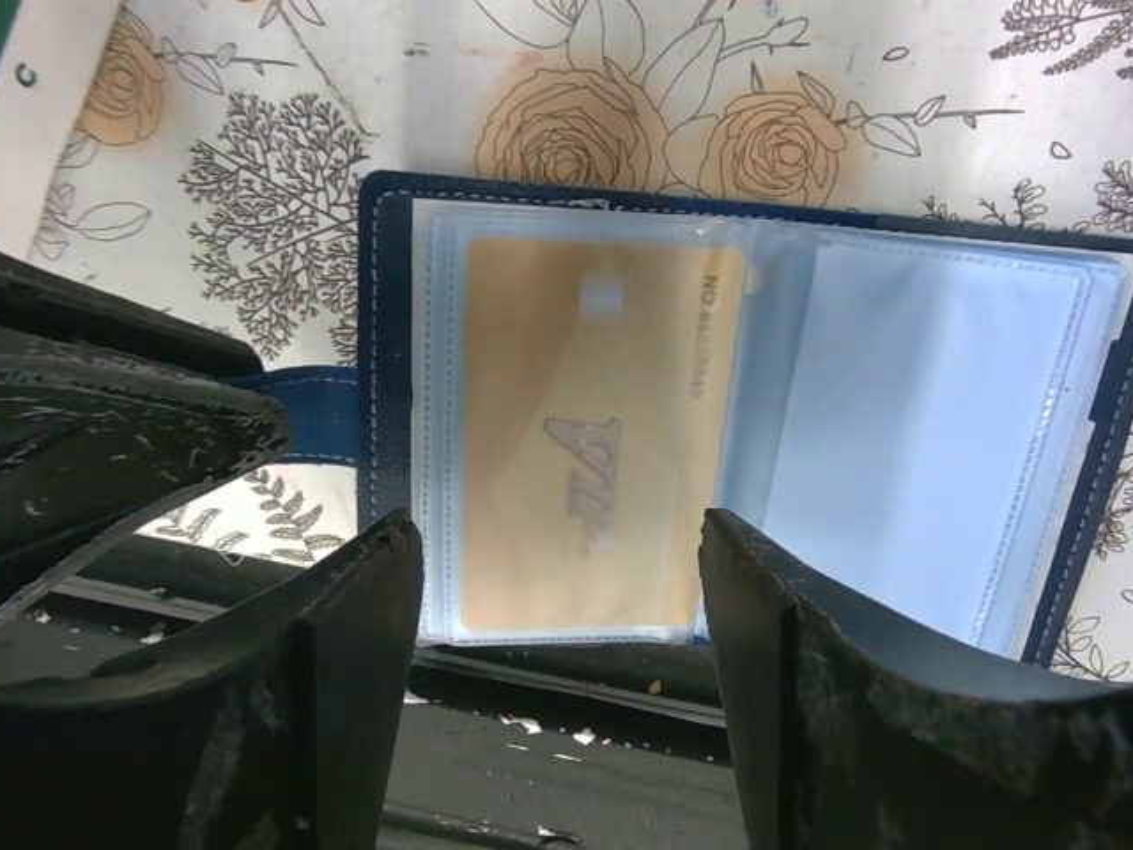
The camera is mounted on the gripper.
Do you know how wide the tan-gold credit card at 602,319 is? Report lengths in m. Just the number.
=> 0.053
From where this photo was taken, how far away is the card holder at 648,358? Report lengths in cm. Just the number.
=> 15.2
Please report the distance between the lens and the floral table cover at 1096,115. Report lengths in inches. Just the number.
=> 5.5
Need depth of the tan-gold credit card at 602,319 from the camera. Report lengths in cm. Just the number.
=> 14.9
